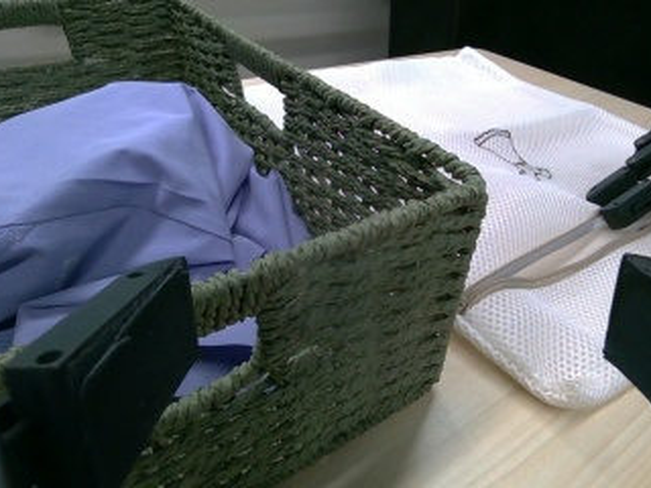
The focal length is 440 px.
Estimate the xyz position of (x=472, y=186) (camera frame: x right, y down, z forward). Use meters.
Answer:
(0.049, -0.019, 0.144)

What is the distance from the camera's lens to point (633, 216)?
12.34 inches

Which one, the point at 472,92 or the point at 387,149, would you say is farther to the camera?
the point at 472,92

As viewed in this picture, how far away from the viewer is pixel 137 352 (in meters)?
0.074

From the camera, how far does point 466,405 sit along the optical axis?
0.704 ft

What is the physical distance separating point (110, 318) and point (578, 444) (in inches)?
8.54

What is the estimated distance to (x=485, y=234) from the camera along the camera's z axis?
275 millimetres

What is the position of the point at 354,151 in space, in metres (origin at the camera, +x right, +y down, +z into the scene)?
(0.014, -0.043, 0.205)

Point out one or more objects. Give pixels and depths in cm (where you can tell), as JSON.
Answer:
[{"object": "lilac cloth garment", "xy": [78, 194], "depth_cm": 20.4}, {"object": "white mesh bag", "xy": [538, 336]}, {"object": "woven green basket", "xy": [373, 253], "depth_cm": 13.3}]

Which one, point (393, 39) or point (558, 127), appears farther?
point (393, 39)

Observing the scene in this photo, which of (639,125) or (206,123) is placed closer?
(206,123)

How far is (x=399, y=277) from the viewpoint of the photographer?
14.9 cm

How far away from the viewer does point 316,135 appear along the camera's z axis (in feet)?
0.772

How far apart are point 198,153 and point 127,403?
0.199 meters

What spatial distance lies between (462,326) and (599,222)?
16.1cm

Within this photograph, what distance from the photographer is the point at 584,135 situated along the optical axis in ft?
1.478

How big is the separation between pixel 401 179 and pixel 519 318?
0.379ft

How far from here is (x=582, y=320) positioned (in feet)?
0.824
